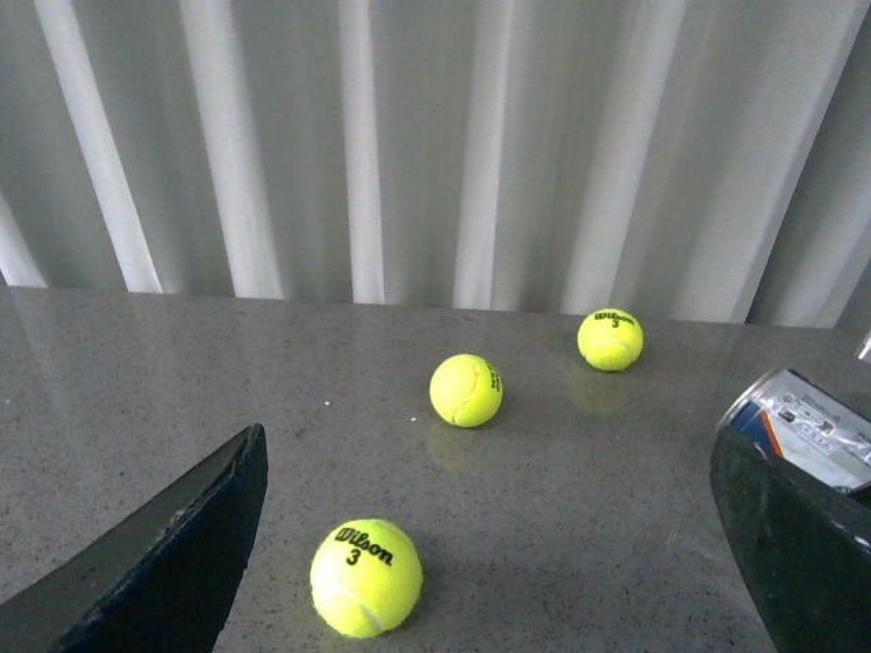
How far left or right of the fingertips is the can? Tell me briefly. About 227 millimetres to the right, I think.
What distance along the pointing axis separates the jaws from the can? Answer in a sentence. The can is 194 millimetres ahead.
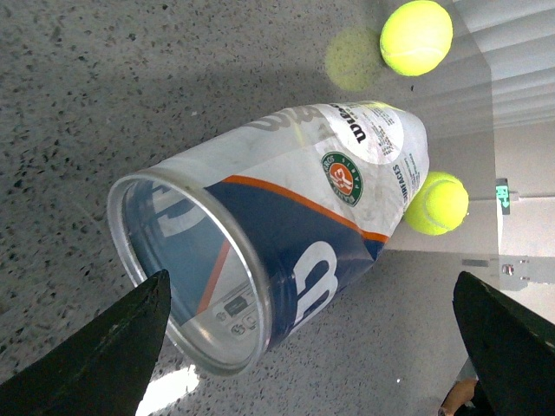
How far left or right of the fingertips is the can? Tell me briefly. About 11 millimetres to the left, I think.
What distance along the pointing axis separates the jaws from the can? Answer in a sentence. The can is 19 millimetres ahead.
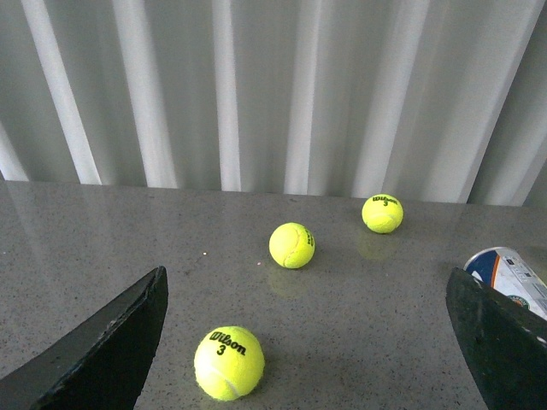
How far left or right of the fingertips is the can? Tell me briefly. About 227 millimetres to the right, I think.
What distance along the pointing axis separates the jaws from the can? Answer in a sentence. The can is 199 millimetres ahead.
